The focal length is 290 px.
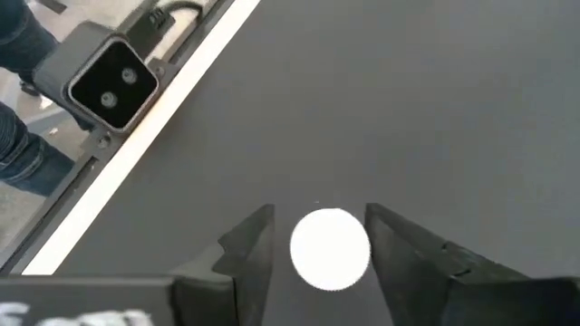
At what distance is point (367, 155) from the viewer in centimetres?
17.3

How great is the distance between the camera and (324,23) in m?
0.211

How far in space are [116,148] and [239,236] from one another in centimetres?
14.8

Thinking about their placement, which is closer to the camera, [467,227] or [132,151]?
[467,227]

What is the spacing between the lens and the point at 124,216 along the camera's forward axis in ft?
0.556

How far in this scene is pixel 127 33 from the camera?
0.548ft

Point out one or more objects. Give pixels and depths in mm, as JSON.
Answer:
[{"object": "white cap", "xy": [330, 249], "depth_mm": 100}]

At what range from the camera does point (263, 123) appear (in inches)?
7.29

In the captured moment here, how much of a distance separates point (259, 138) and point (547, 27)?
20.8 centimetres

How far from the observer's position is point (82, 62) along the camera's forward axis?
14.5 centimetres

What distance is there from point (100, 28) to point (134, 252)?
0.121 meters

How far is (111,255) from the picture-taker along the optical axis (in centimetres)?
16.2

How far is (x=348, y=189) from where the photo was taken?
167mm

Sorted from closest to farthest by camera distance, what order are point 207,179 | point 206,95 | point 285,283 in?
point 285,283 < point 207,179 < point 206,95

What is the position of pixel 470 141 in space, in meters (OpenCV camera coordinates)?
(0.106, -0.014, 0.172)

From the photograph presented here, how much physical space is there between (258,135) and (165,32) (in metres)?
0.093

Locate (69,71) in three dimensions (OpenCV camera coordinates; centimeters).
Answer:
(-10.9, -4.6, 14.3)

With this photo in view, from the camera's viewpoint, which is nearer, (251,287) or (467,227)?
(251,287)
